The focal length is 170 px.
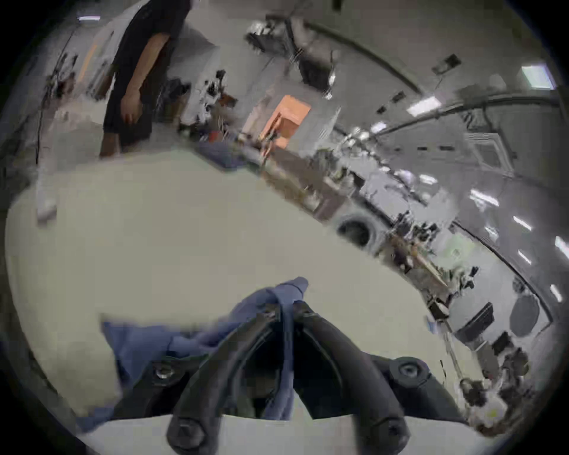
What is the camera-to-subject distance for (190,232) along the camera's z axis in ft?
1.256

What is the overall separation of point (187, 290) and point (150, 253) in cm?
11.2

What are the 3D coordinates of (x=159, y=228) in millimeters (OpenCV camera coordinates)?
(-296, 0, 330)

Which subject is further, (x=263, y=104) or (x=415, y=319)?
(x=263, y=104)

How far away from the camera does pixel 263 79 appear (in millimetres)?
4334

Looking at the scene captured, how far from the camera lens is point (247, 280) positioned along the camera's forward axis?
379mm

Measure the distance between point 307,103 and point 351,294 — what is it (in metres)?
6.699

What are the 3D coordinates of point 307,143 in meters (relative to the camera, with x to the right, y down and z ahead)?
(0.843, -3.145, 5.772)

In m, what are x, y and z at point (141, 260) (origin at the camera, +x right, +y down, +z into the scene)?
(-0.282, 0.064, 0.250)

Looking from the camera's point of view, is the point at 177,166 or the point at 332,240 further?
the point at 332,240

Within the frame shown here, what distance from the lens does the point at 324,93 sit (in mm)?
4846

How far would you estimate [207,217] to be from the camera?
1.512ft

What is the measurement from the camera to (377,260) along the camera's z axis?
1106 millimetres

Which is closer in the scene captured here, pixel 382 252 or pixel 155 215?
pixel 155 215

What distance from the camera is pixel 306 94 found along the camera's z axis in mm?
4975

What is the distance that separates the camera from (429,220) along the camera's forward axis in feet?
16.755

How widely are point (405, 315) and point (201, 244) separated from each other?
0.978m

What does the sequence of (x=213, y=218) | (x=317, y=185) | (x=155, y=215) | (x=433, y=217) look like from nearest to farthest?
1. (x=155, y=215)
2. (x=213, y=218)
3. (x=317, y=185)
4. (x=433, y=217)

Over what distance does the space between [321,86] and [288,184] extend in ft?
17.001

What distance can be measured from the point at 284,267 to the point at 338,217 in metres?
1.209

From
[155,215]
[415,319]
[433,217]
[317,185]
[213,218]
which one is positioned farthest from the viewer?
[433,217]

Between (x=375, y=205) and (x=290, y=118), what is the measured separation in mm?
5638

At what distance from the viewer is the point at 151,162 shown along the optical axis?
1.561 ft
